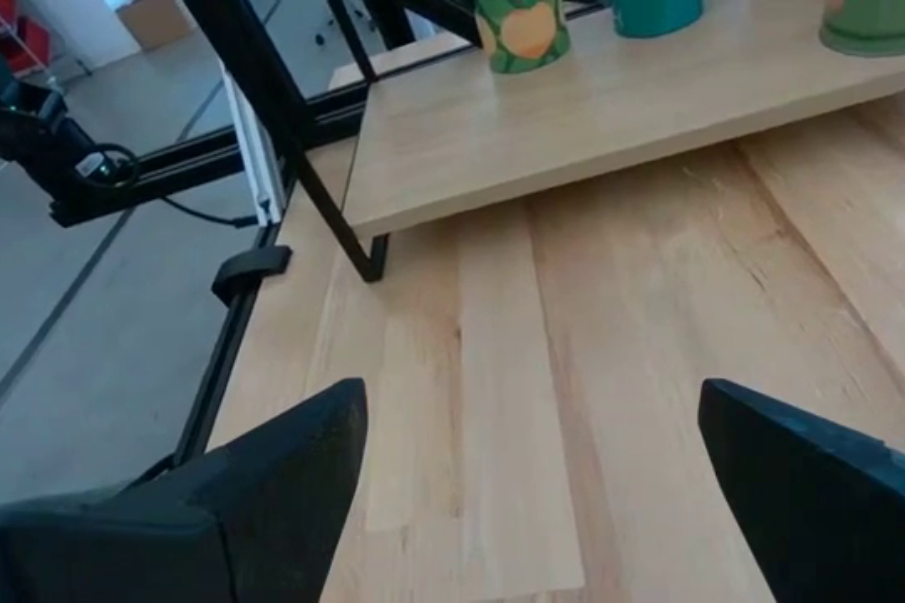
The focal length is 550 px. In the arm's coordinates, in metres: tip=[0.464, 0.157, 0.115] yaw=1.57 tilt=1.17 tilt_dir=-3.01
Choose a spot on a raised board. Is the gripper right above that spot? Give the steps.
Raised board: pixel (629, 134)
Going straight down, the gripper lands at: (621, 596)
Gap right in the picture ≈ 0.048 m
Gap up in the picture ≈ 0.221 m
Picture right, in the arm's axes = (cos(yaw), sin(yaw)) = (cos(1.57), sin(1.57)) = (0.001, 1.000)
Picture up, in the arm's axes = (-sin(yaw), cos(yaw)) = (-1.000, 0.001)
Move = gap right × picture right + gap up × picture up = 0.048 × (0.001, 1.000) + 0.221 × (-1.000, 0.001) = (-0.221, 0.048) m
Target = tip + move = (0.464, 0.157) + (-0.221, 0.048) = (0.243, 0.205) m
Length of the move = √((-0.221)² + 0.048²) = 0.226 m
Lined up (within 0.02 m)? 0.226 ≥ 0.02, so no
